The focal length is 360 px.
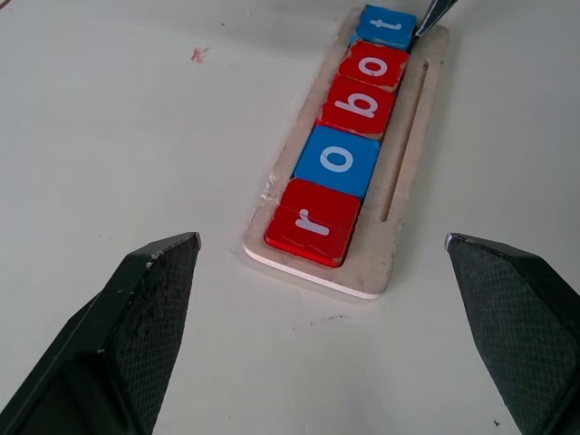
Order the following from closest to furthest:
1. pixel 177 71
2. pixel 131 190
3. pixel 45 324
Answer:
1. pixel 45 324
2. pixel 131 190
3. pixel 177 71

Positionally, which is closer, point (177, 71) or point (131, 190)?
point (131, 190)

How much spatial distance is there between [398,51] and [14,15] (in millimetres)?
221

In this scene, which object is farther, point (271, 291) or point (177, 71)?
point (177, 71)

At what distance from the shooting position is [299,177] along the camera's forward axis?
149 mm

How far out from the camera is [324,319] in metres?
0.136

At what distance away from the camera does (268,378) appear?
0.125 m

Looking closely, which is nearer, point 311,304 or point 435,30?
point 311,304

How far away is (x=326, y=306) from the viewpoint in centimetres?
13.8

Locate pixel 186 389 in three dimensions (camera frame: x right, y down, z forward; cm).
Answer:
(-3.5, 5.8, 12.0)

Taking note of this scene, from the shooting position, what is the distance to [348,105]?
0.167 m

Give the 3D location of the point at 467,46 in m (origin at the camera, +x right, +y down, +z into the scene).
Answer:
(0.101, -0.099, 0.201)

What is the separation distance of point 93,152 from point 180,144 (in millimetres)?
39

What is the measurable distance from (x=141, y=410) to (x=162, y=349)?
12 mm

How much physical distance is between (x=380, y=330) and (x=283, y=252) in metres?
0.047

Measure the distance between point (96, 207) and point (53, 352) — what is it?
104 millimetres

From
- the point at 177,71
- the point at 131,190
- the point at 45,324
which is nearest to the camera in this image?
the point at 45,324

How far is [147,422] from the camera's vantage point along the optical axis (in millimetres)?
69

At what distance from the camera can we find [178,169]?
15.9 cm

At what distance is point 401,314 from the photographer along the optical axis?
0.453 ft

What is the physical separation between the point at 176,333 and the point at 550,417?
76mm

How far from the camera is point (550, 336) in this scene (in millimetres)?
62

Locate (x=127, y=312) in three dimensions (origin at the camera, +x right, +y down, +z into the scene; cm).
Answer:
(-2.8, 1.6, 6.2)
